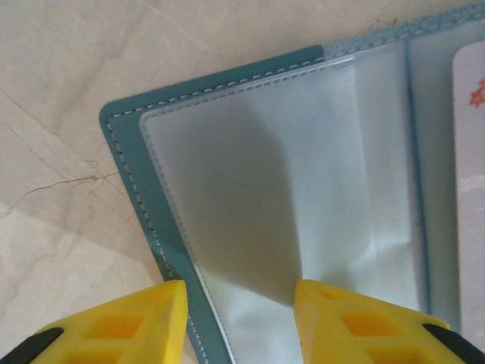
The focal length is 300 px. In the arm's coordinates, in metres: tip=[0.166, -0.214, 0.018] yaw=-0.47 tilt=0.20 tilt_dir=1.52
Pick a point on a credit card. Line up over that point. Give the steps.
Credit card: pixel (471, 152)
Going straight down, the gripper lands at: (241, 287)
Offset right in the image: about 0.061 m
Offset up in the image: about 0.045 m
Image right, in the arm's axes = (cos(yaw), sin(yaw)) = (cos(-0.47), sin(-0.47)) = (0.892, -0.453)
Image up, in the arm's axes = (-sin(yaw), cos(yaw)) = (0.453, 0.892)
Move = offset right * image right + offset up * image up = 0.061 * (0.892, -0.453) + 0.045 * (0.453, 0.892) = (0.075, 0.013) m
New position = tip + move = (0.166, -0.214) + (0.075, 0.013) = (0.241, -0.201) m
Length of the move = sqrt(0.075^2 + 0.013^2) = 0.076 m
Lined up to begin with (within 0.02 m)? 0.076 >= 0.02, so no
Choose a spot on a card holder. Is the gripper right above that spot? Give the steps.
Card holder: pixel (129, 152)
Going straight down, the gripper lands at: (241, 287)
Offset right in the image: about -0.032 m
Offset up in the image: about 0.045 m
Image right, in the arm's axes = (cos(yaw), sin(yaw)) = (cos(-0.47), sin(-0.47)) = (0.892, -0.453)
Image up, in the arm's axes = (-sin(yaw), cos(yaw)) = (0.453, 0.892)
Move = offset right * image right + offset up * image up = -0.032 * (0.892, -0.453) + 0.045 * (0.453, 0.892) = (-0.008, 0.055) m
New position = tip + move = (0.166, -0.214) + (-0.008, 0.055) = (0.158, -0.159) m
Length of the move = sqrt((-0.008)^2 + 0.055^2) = 0.056 m
Lined up (within 0.02 m)? 0.056 >= 0.02, so no
